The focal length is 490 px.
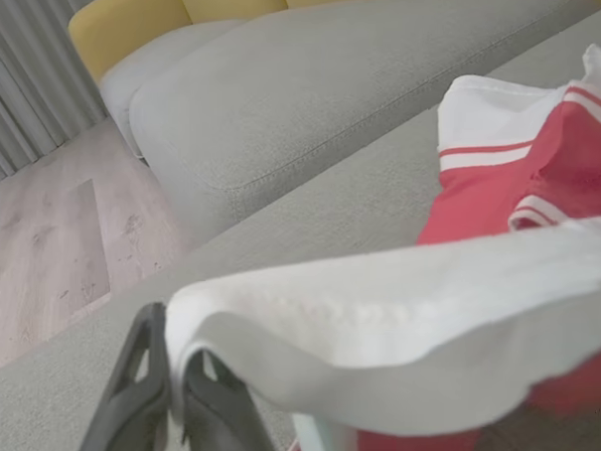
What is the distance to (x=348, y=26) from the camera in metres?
0.88

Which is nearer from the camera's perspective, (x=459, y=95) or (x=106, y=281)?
(x=459, y=95)

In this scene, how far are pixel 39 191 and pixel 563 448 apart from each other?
8.951 ft

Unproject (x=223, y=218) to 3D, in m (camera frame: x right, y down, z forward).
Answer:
(-0.097, -0.010, 0.613)

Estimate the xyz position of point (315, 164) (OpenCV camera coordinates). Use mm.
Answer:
(14, -71, 600)

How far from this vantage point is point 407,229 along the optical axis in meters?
0.30

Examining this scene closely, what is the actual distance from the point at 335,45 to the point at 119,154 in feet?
5.88

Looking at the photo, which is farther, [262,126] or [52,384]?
[262,126]

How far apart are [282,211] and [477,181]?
0.568 ft

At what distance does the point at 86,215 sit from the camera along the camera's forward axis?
5.840ft

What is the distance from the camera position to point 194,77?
1087mm

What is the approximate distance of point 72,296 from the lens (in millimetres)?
1257

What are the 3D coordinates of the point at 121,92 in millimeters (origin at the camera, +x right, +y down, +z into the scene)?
(-643, -491, 1727)

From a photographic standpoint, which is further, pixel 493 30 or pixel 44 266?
pixel 44 266

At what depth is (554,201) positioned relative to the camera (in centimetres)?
20.6

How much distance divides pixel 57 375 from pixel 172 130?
0.65 meters

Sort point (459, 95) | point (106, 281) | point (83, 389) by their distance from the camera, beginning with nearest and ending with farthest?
1. point (83, 389)
2. point (459, 95)
3. point (106, 281)

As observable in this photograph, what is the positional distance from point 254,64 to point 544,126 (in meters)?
0.76

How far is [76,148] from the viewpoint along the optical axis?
2898 mm

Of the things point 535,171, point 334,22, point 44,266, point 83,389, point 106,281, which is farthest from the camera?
point 44,266

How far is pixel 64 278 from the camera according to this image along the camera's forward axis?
4.491 feet

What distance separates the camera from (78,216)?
180.8 cm

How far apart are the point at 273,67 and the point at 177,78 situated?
417 mm
